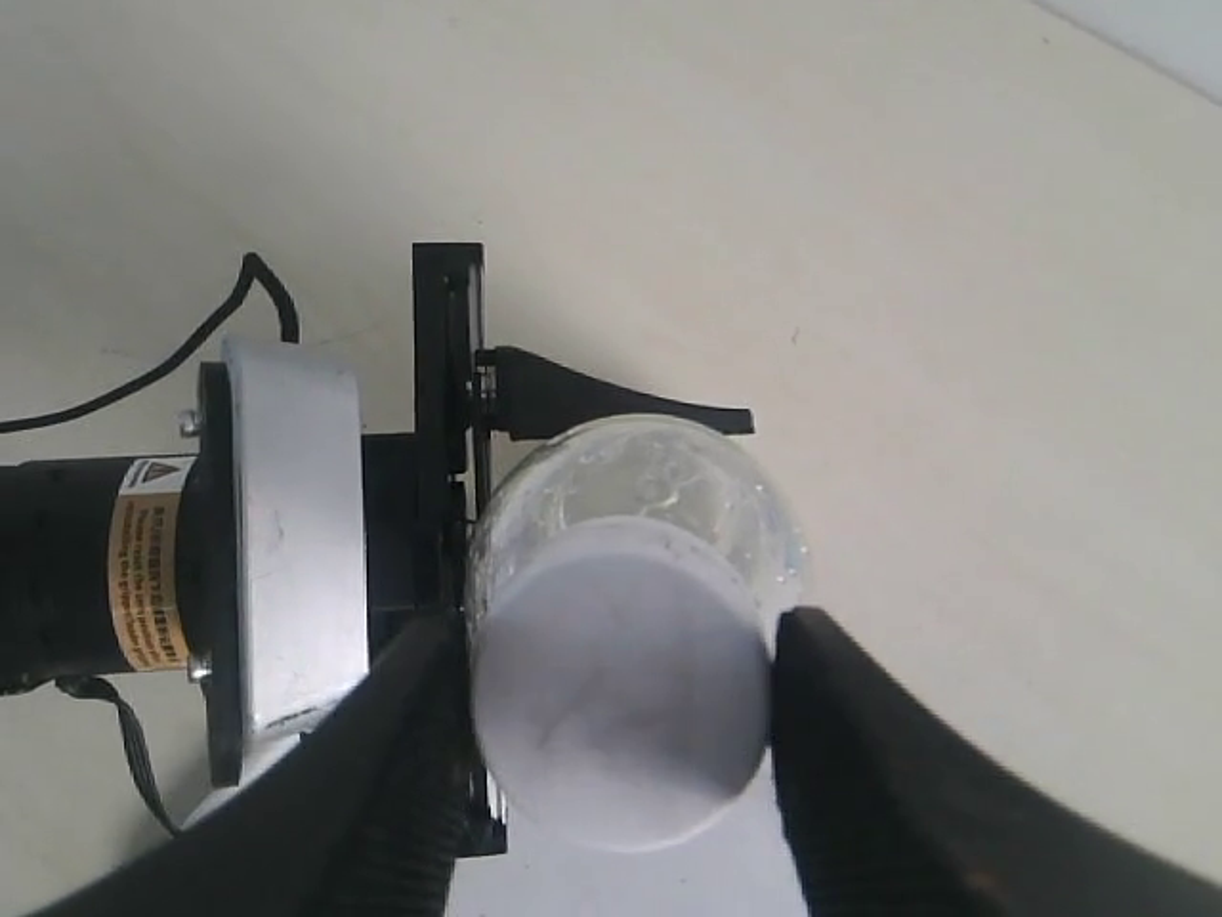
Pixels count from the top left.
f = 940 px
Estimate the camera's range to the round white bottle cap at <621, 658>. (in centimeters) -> 10.7 cm
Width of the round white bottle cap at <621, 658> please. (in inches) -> 1.3 in
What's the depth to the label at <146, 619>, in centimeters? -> 22.9 cm
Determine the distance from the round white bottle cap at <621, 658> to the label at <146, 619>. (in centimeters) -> 16.7 cm
